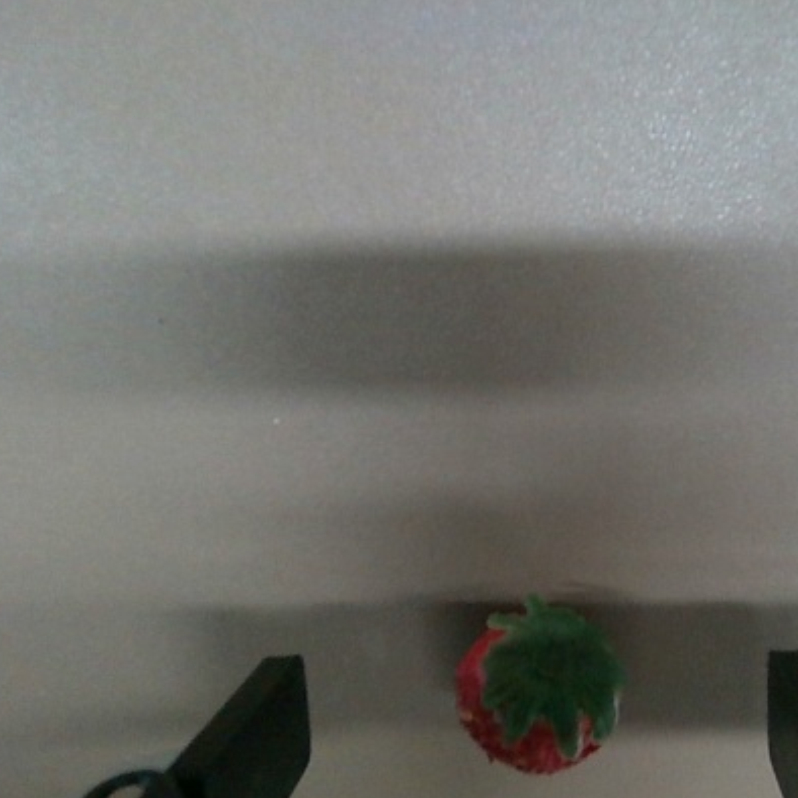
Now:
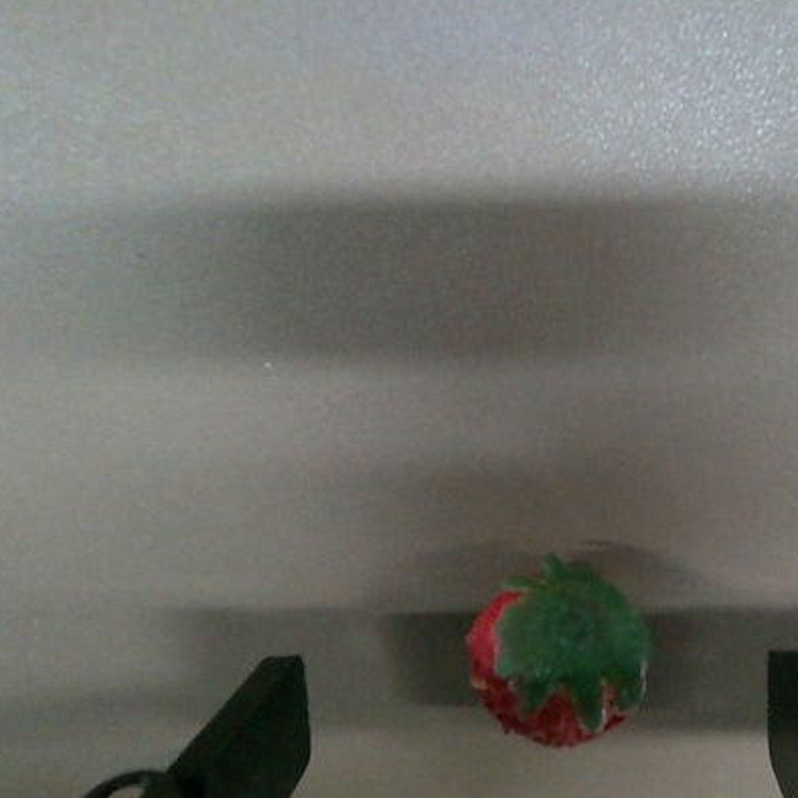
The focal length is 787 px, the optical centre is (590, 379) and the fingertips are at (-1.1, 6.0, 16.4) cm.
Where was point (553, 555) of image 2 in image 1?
[535, 595]
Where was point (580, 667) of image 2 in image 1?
[559, 699]
